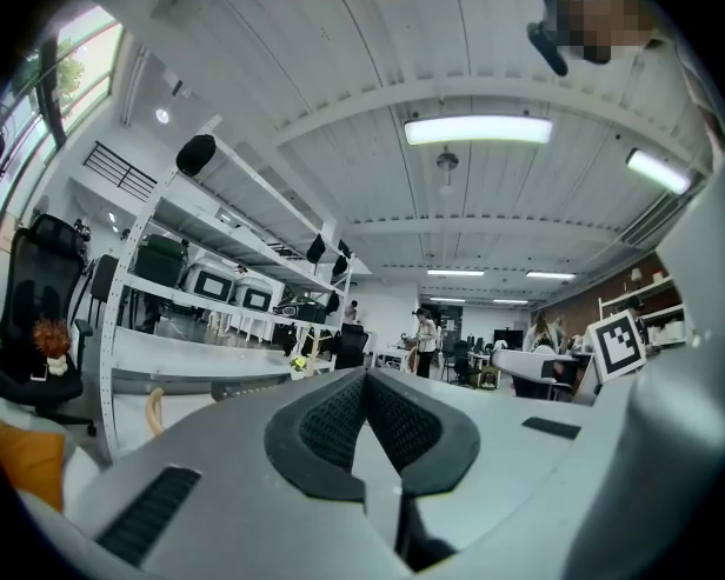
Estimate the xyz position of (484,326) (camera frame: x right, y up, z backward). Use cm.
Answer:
(368.6, -113.4, -474.7)

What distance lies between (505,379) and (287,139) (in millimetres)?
6417

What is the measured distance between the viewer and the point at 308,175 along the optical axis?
202.9cm

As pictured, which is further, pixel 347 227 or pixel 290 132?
pixel 347 227

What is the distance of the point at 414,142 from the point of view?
1164 millimetres

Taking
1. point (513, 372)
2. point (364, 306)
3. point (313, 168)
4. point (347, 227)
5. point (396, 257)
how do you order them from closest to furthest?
point (513, 372) < point (313, 168) < point (347, 227) < point (396, 257) < point (364, 306)

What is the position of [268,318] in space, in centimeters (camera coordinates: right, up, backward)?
(-65.2, -20.1, -115.3)

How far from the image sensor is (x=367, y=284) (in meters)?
5.648

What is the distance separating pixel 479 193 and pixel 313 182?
2.222 m

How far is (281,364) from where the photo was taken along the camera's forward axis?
4.548ft

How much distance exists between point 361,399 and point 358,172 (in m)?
2.463

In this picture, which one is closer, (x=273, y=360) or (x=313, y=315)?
(x=273, y=360)

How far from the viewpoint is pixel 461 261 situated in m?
3.785

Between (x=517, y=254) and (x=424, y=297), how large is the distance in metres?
2.904

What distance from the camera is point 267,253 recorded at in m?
1.118

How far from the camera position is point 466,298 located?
497.6 centimetres

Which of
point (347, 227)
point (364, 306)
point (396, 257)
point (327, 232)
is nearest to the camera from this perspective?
point (327, 232)

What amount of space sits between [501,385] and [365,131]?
5.478 m

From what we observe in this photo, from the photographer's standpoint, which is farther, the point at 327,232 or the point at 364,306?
the point at 364,306

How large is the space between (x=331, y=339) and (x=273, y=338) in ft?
9.387

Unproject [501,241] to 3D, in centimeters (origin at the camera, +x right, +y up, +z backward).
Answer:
(256.6, 86.8, -271.0)

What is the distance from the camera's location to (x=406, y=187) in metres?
2.122

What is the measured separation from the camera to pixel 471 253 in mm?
3373
